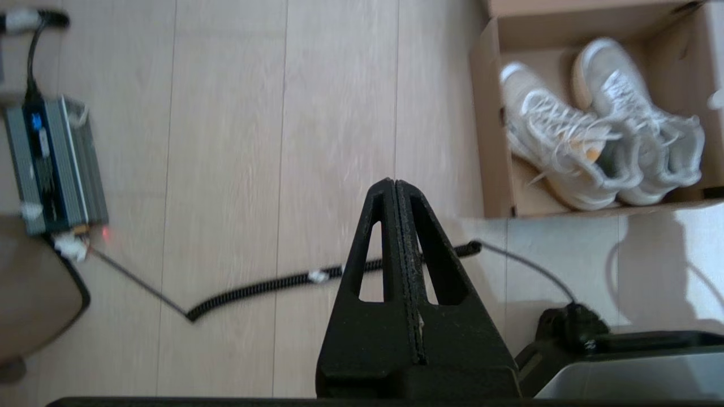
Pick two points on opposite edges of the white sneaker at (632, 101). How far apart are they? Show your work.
Physical size ≈ 27.5 cm
Edges: (603, 38), (673, 189)
Size in the image = √((673 - 603)² + (189 - 38)²) = 166 px
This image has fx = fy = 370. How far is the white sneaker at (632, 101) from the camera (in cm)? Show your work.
Depth = focal length · physical size / size in the image = 370 · 27.5 / 166 = 61.3 cm
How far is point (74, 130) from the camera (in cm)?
60.8
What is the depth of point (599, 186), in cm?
54.8
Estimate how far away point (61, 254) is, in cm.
63.8
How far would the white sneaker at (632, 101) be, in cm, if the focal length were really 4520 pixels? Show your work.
Depth = focal length · physical size / size in the image = 4520 · 27.5 / 166 = 748.8 cm
